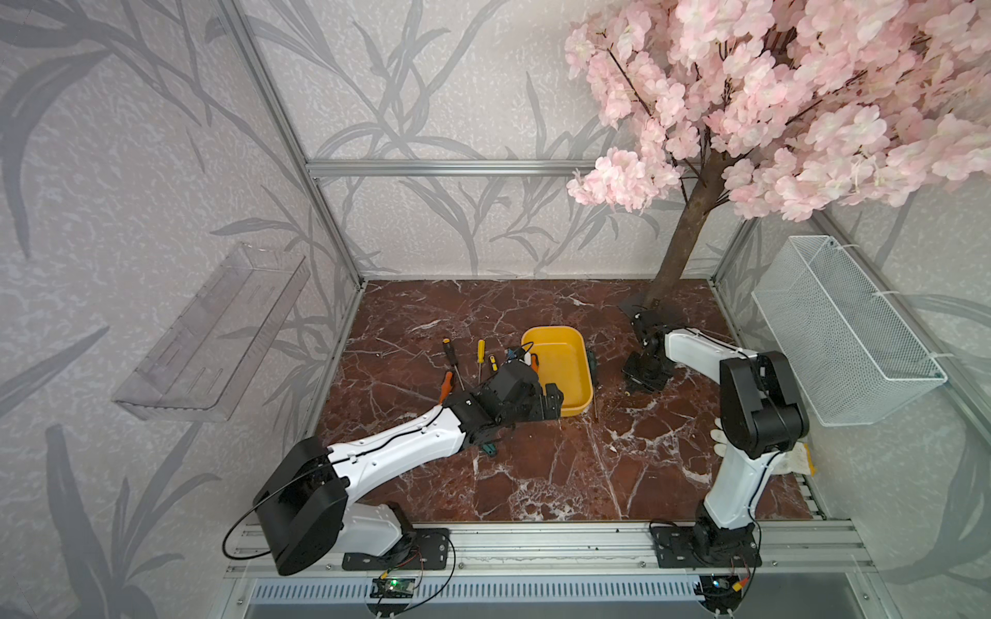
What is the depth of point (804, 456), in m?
0.87
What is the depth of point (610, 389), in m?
0.98
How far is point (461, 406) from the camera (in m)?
0.59
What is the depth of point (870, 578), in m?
0.73
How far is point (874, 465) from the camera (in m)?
0.73
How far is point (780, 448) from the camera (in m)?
0.54
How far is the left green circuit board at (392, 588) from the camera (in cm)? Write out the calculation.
Physical size ≈ 8.0 cm
Endpoints: (371, 587), (413, 589)
Size in the image = √((413 − 371)² + (589 − 587)²) = 42 px
Focal length ≈ 380 px
Depth = focal length × physical size ÷ size in the image = 380 × 8.0 ÷ 42 = 72.4 cm
